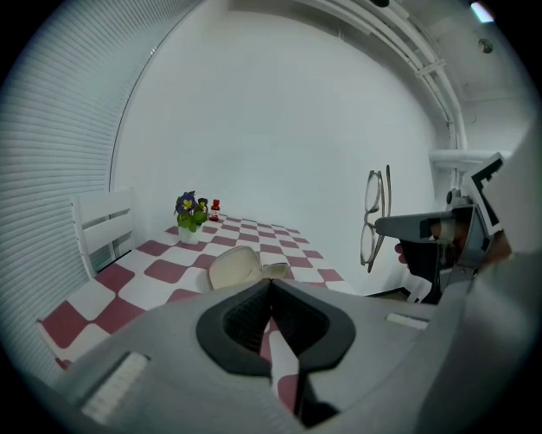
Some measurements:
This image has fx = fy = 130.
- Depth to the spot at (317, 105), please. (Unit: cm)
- about 66.3 cm
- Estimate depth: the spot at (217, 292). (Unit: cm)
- about 8.0 cm
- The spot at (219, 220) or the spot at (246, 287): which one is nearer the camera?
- the spot at (246, 287)
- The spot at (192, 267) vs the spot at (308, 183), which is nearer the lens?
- the spot at (192, 267)
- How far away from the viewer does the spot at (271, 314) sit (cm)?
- about 9.9 cm
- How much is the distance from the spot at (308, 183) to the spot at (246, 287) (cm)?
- about 78.1 cm
